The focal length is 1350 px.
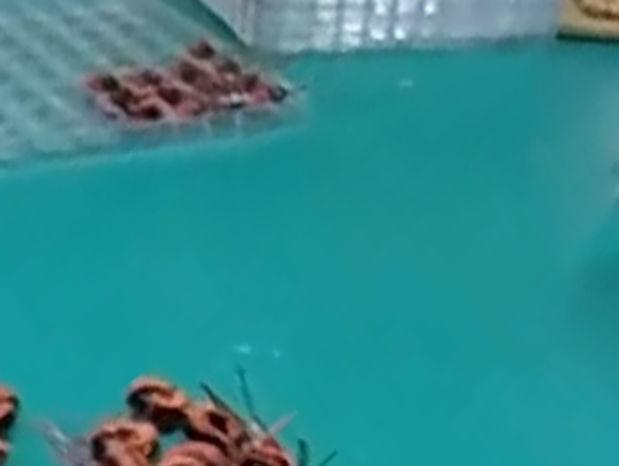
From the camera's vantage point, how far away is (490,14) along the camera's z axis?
113.8 cm

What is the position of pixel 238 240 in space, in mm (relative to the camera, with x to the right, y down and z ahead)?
(-46, 5, 881)

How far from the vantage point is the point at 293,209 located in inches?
34.69

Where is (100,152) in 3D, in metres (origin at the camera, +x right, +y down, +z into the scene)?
(-0.137, -0.053, 0.895)

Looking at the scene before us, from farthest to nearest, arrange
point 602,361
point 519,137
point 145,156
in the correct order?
point 519,137
point 145,156
point 602,361

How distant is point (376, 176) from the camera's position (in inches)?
36.39

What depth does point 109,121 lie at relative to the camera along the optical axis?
0.898 meters

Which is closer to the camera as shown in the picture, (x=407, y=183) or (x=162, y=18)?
(x=407, y=183)

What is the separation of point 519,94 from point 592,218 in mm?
223

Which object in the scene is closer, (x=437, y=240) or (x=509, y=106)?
(x=437, y=240)

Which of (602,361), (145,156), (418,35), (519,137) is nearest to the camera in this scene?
(602,361)

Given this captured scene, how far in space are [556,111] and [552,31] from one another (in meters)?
0.165

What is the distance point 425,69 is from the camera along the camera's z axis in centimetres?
108.3

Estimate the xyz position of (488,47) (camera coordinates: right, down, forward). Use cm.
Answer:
(15.2, -15.7, 114.7)

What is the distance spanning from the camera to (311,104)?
96.7 cm

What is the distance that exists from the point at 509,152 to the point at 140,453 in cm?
46.8

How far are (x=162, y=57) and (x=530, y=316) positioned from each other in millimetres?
349

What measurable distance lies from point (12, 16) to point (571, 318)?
51.7 centimetres

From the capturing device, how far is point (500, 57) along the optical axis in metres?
1.128

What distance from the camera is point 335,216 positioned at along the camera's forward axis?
0.883m

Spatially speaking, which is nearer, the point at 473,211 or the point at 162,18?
the point at 473,211

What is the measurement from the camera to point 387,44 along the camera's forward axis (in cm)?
111.0
